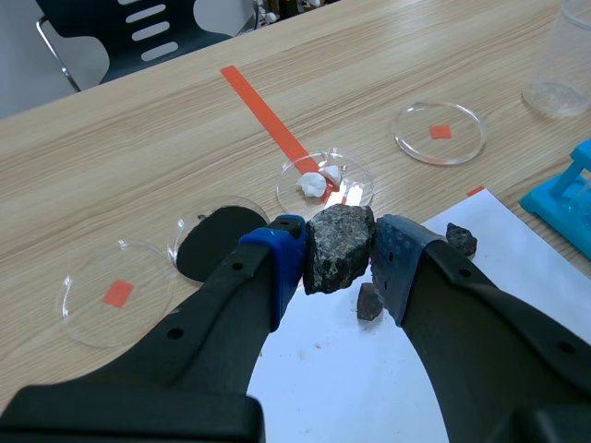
### Guess how far the mineral near column 337, row 237 is from the lens. (in cm)
13.7cm

### How far is the surface at column 338, row 185 from where the picture was taken? (in cm)
33.0cm

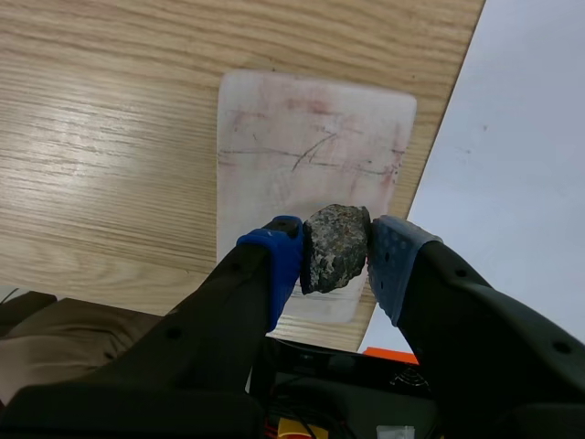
### Guess how far the white paper near column 512, row 138 is from the lens. (in cm)
11.6cm

### How far is the streak plate near column 312, row 145 from where the picture was taken? (in cm)
11.2cm

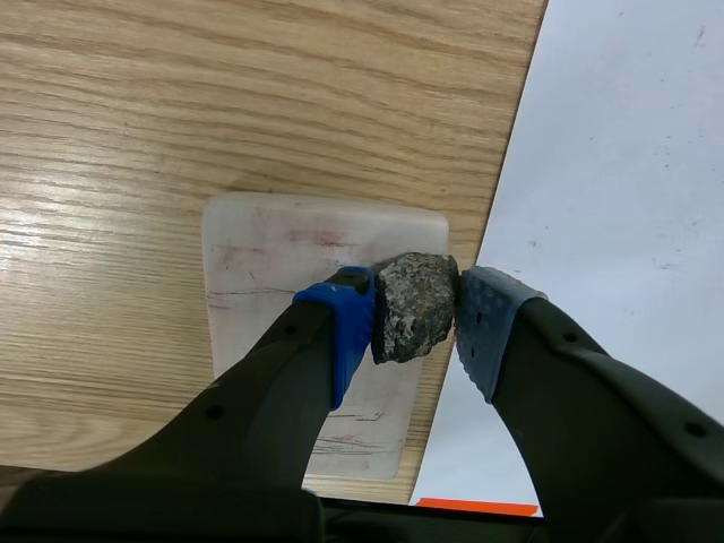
### Guess how far the streak plate near column 273, row 258 is from the lens. (in cm)
10.8cm

### How far is the surface at column 37, row 252 from where the picture was taken? (in cm)
12.2cm

